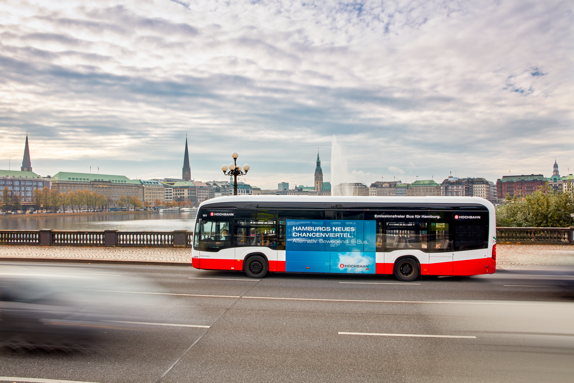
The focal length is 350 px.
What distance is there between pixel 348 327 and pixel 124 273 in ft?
32.6

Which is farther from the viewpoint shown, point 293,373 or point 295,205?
point 295,205

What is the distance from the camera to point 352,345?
6.27 metres

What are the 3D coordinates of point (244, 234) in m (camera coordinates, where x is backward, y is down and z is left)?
(-12.70, 1.57, 1.54)

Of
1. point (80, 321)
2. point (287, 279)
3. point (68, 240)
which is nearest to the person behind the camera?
point (80, 321)

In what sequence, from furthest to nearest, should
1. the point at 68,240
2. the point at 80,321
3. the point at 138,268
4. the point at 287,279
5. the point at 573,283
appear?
the point at 68,240 → the point at 138,268 → the point at 287,279 → the point at 573,283 → the point at 80,321

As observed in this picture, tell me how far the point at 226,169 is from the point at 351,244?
1391 cm

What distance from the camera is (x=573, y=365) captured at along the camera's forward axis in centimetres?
529

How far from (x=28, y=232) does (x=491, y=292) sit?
24.9m

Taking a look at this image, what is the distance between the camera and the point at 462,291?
428 inches

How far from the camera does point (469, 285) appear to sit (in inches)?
463

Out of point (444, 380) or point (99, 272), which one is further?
point (99, 272)

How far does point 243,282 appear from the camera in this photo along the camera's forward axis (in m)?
12.0

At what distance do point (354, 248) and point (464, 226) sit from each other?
3.83 m

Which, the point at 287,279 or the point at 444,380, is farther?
the point at 287,279

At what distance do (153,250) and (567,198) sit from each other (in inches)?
1204

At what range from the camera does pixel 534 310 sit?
8312 mm

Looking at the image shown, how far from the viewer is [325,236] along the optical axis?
1233cm

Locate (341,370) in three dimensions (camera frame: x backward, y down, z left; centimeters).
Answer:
(-524, 269, -82)

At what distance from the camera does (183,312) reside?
8.25m

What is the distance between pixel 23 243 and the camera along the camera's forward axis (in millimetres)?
21656

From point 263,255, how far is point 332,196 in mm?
3331

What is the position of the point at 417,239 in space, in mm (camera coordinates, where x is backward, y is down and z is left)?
(-12039, 1653, -4516)
